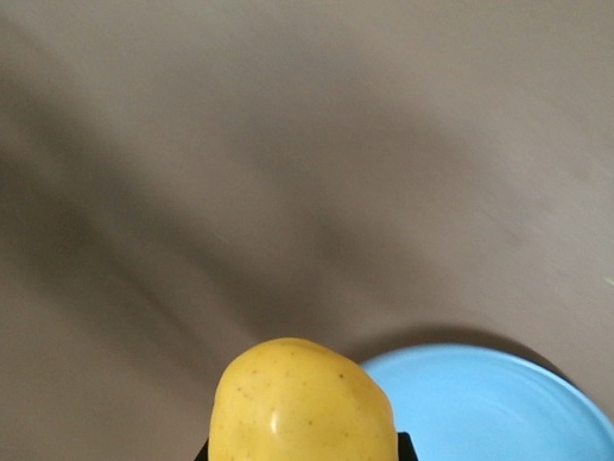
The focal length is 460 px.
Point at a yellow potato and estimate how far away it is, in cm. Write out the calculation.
Pixel: (304, 442)
Endpoints: (209, 454), (397, 454)
Apparent size = 397 - 209 = 188 px
Actual size: about 5.3 cm
Depth = focal length * actual size / apparent size = 460 * 5.3 / 188 = 13.0 cm
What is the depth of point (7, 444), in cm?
38.3
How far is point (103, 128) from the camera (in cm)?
29.7
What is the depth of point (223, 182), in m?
0.29
